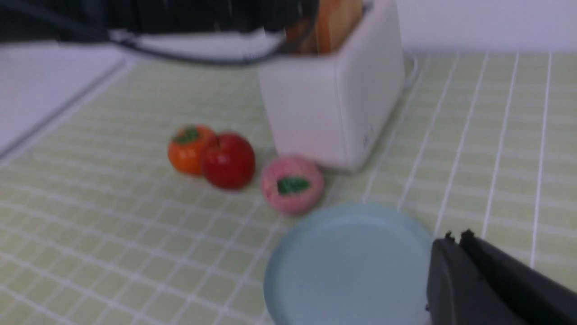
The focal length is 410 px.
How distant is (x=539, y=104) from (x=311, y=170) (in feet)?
1.043

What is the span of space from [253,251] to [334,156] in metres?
0.161

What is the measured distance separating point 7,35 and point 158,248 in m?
0.298

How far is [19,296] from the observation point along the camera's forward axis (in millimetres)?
520

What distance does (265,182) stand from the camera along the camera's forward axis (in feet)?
1.656

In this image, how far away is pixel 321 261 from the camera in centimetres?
44.1

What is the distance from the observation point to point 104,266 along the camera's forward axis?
20.57 inches

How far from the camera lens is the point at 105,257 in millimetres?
534

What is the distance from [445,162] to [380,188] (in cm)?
8.8

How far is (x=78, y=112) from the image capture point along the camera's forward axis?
0.906 metres

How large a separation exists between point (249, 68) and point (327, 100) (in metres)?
0.415

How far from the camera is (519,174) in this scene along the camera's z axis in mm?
467

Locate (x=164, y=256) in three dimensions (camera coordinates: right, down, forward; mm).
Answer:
(-164, 108, 509)

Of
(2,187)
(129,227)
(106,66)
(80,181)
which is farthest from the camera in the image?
(106,66)

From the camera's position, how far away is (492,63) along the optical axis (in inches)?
25.30

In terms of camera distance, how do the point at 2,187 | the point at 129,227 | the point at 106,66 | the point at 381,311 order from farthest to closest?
the point at 106,66, the point at 2,187, the point at 129,227, the point at 381,311

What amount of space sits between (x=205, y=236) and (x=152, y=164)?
0.715 ft

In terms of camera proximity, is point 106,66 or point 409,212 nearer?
point 409,212

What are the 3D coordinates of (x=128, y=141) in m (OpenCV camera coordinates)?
(-0.307, -0.051, 0.747)

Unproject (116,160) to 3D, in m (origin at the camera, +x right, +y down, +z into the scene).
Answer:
(-0.311, -0.016, 0.707)

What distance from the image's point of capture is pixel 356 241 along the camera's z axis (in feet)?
1.474

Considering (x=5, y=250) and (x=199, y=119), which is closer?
(x=5, y=250)

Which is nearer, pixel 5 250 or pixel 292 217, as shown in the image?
pixel 292 217
